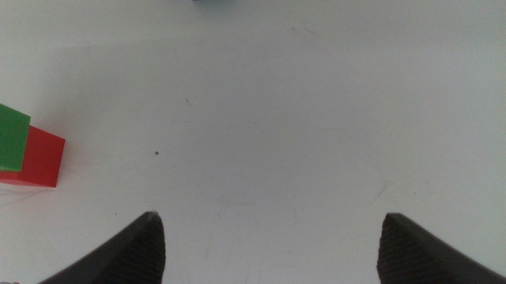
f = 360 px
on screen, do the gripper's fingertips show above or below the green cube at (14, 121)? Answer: The gripper's fingertips appear below the green cube at (14, 121) in the photo.
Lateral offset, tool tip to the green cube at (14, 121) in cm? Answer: Roughly 20.0 centimetres left.
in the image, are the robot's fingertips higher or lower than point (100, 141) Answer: The robot's fingertips are lower in the image.
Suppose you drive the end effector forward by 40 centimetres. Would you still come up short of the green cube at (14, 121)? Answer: No.
